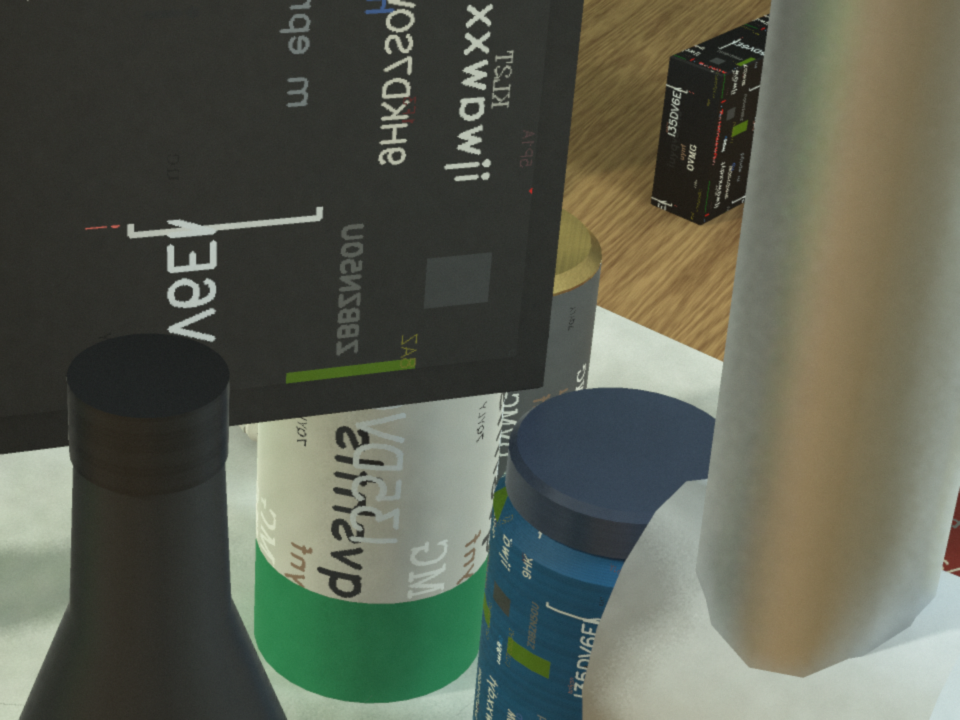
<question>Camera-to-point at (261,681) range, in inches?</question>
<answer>16.7 inches</answer>
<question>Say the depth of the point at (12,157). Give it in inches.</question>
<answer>18.6 inches</answer>
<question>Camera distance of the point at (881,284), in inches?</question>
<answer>14.3 inches</answer>
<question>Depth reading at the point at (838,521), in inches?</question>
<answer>15.5 inches</answer>
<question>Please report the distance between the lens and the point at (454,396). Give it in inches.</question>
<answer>21.7 inches</answer>
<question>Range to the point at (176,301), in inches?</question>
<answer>19.9 inches</answer>
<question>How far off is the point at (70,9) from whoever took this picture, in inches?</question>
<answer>18.1 inches</answer>
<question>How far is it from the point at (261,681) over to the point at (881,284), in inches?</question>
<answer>6.0 inches</answer>
